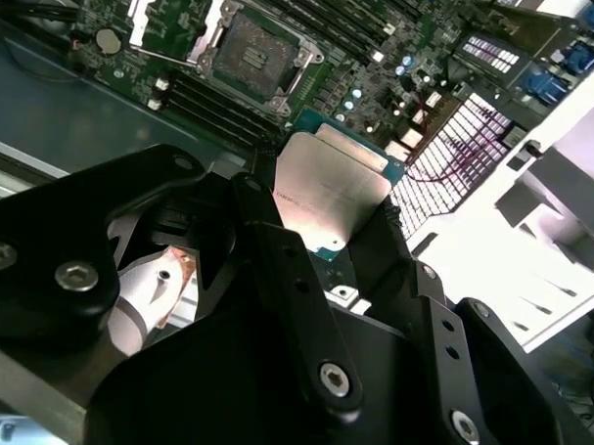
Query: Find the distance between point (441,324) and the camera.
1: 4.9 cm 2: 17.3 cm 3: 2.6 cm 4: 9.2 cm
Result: 4
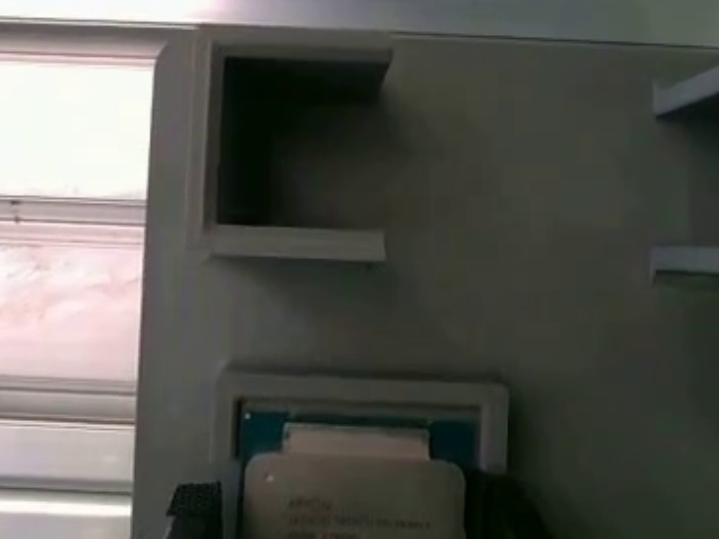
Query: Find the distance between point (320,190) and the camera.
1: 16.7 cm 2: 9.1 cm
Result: 1
